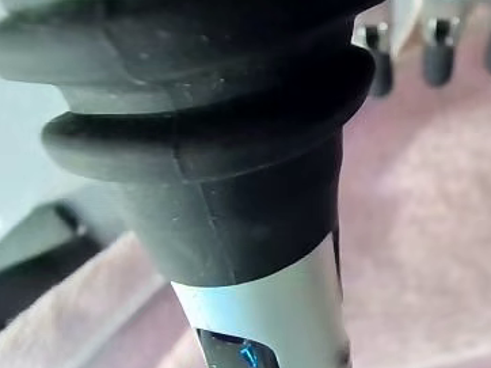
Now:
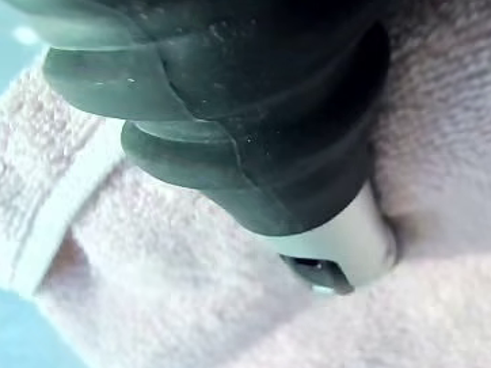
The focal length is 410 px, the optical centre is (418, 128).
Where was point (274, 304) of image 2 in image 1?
out of view
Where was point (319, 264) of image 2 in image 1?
on the gripper
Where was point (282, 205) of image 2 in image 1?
on the gripper
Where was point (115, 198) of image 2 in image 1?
out of view
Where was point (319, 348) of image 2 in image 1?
out of view
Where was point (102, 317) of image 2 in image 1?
out of view
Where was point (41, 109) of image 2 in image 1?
out of view
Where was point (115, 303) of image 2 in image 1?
out of view
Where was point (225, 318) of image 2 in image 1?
out of view
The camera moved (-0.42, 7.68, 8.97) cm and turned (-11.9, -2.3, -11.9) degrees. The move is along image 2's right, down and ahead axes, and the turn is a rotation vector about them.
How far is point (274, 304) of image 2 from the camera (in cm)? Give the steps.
In image 1: out of view, so can't triangulate
Depth ≈ 11.6 cm
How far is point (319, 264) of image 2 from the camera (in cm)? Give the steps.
In image 1: it moves with the camera, so can't triangulate
Depth ≈ 9.3 cm
